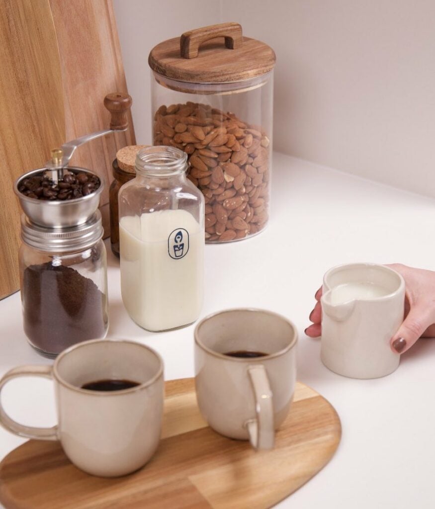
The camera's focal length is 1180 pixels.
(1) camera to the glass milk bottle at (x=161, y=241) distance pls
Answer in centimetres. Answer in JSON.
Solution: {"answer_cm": 108.6}
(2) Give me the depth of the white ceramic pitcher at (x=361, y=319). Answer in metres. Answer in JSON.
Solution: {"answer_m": 1.023}
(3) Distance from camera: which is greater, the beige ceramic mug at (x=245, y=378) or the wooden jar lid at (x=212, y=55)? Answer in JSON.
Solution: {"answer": "wooden jar lid"}
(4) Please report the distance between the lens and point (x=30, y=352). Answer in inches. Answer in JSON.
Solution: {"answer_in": 43.1}
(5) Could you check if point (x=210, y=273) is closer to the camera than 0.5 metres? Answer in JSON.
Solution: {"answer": false}
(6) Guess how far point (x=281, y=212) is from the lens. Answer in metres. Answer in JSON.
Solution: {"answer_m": 1.368}
